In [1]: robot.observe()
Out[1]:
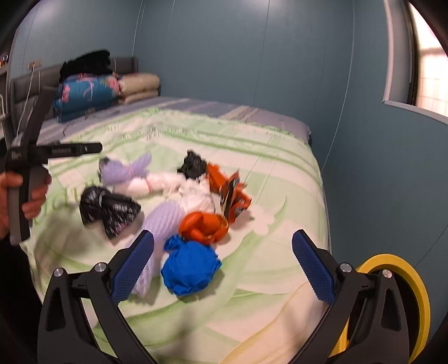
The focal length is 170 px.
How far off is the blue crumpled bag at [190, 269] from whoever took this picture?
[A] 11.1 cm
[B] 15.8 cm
B
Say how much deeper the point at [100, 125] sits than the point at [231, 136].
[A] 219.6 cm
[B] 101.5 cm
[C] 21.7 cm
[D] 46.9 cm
C
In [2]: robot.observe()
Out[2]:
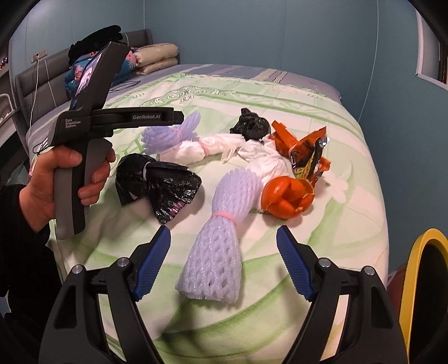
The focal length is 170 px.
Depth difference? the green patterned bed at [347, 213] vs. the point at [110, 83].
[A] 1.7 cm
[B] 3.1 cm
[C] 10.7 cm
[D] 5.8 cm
D
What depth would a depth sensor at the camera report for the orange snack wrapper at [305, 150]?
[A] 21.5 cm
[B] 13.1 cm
A
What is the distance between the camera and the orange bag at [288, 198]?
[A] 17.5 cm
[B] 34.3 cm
A
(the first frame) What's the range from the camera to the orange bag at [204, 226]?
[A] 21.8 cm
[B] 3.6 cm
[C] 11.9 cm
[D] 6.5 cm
A
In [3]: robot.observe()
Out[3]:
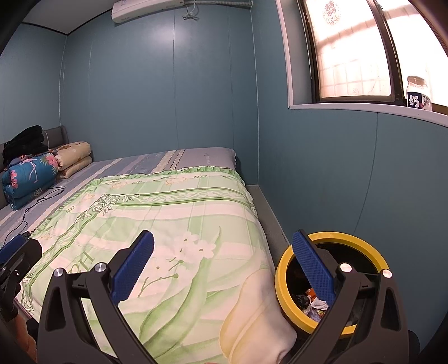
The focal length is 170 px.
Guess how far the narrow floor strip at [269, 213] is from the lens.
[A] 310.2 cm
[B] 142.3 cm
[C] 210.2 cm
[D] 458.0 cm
B
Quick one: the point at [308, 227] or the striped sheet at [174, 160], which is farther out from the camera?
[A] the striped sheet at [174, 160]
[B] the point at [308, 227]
A
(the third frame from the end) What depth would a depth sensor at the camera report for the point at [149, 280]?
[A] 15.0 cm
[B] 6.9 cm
A
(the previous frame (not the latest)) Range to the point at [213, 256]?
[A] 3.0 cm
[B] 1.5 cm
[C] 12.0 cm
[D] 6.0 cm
C
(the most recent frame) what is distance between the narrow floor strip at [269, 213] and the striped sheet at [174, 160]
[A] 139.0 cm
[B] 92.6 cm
B
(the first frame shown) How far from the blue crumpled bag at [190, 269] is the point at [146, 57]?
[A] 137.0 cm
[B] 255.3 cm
B
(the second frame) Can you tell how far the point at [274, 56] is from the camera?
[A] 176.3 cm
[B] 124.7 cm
B
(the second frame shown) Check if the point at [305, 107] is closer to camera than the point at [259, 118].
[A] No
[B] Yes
A
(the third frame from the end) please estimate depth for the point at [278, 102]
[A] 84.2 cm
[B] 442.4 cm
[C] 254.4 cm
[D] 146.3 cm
D
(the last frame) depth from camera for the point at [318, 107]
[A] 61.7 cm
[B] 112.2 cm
A
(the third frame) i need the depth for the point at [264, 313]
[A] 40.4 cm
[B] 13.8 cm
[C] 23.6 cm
C
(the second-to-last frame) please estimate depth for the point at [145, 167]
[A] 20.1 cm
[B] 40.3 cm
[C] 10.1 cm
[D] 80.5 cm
A
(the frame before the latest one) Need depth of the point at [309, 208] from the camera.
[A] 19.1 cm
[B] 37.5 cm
A
